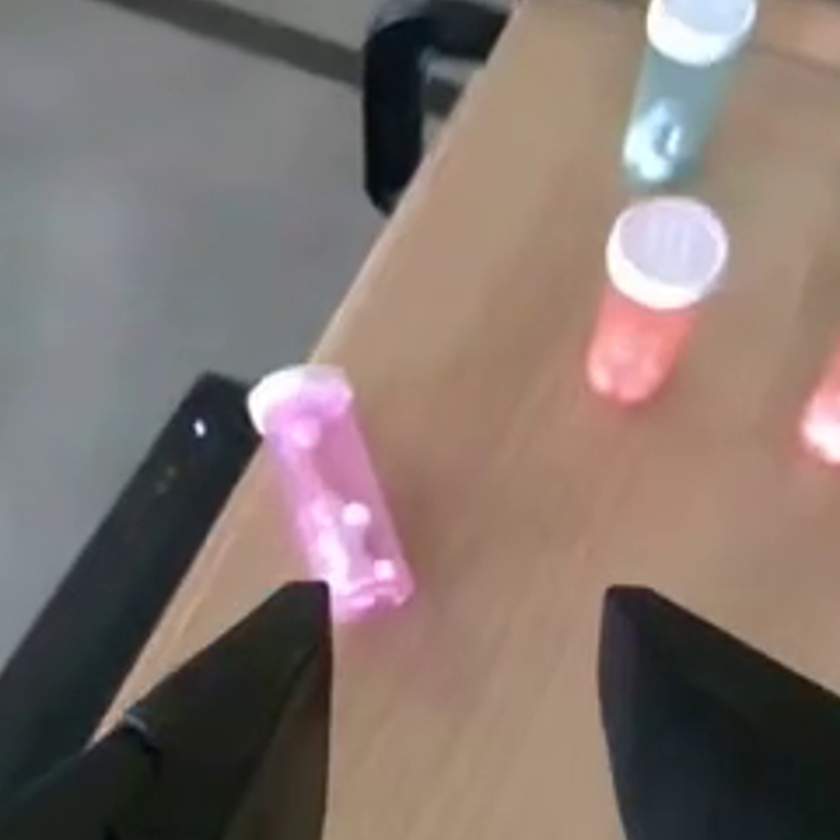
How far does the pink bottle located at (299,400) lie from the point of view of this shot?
Roughly 0.290 m.
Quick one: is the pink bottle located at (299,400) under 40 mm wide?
Yep.
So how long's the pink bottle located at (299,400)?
Roughly 0.066 m.
